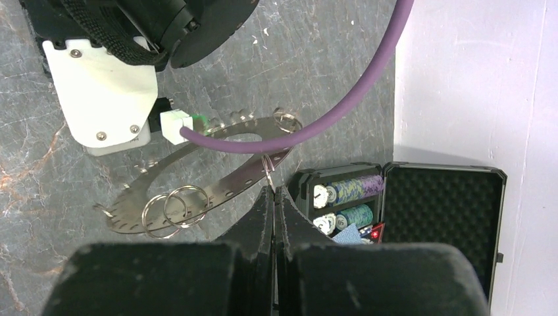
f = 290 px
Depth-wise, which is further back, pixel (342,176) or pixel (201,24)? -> pixel (342,176)
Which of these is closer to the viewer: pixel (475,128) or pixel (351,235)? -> pixel (351,235)
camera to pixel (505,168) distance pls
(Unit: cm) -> about 52.4 cm
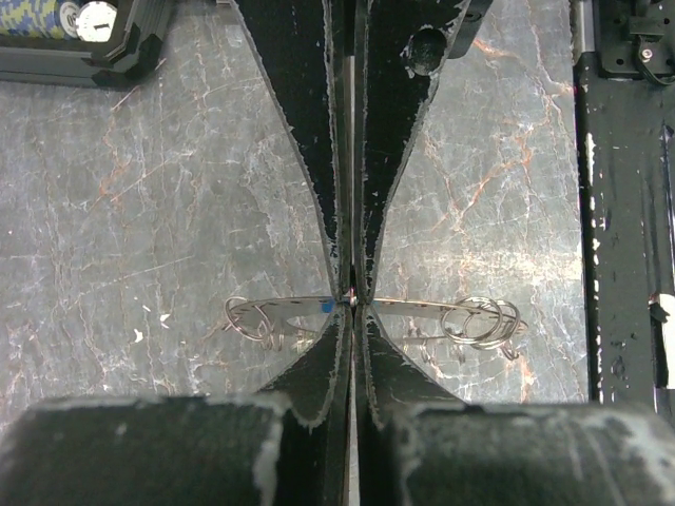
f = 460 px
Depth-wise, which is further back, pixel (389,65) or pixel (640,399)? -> pixel (640,399)
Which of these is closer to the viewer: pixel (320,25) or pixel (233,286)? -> pixel (320,25)
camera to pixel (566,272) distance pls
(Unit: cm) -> about 34.5 cm
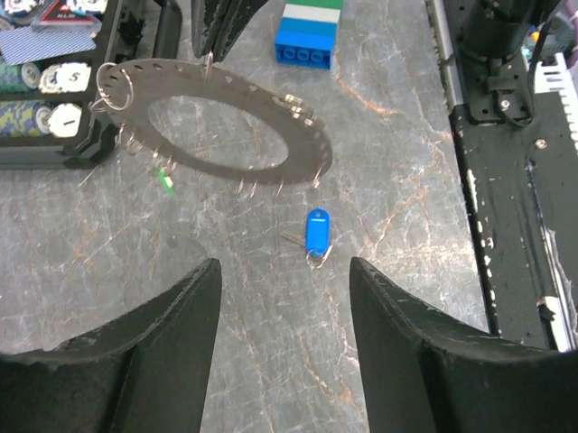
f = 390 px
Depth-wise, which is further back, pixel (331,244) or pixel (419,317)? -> pixel (331,244)
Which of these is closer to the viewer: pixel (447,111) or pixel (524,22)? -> pixel (524,22)
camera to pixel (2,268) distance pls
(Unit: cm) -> about 40.9 cm
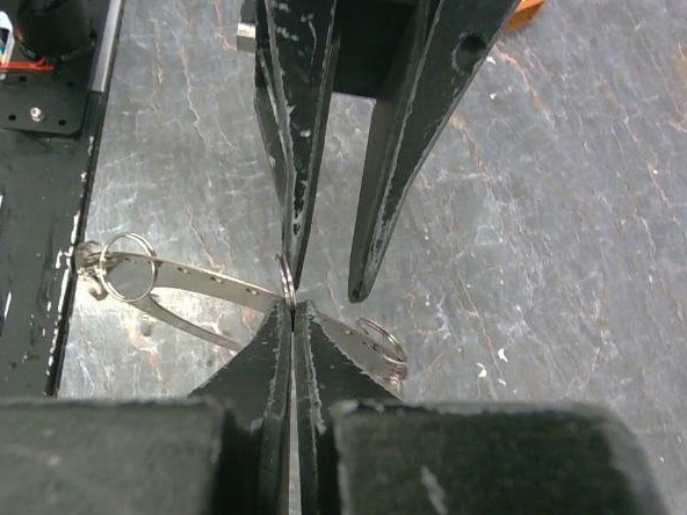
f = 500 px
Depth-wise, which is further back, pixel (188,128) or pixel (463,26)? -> pixel (188,128)
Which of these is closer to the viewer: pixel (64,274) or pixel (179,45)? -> pixel (64,274)
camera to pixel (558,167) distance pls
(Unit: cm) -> about 51.8 cm
